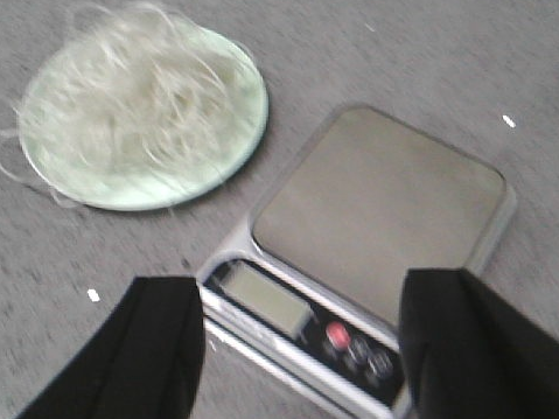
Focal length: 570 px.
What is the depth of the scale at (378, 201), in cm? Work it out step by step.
True size: about 19.4 cm
Edges: (283, 380), (415, 129)
Apparent size = sqrt((415 - 283)^2 + (380 - 129)^2) = 284 px
Depth = focal length * true size / apparent size = 570 * 19.4 / 284 = 38.9 cm
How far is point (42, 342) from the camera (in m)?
0.363
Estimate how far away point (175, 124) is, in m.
0.401
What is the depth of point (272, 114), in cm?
46.8
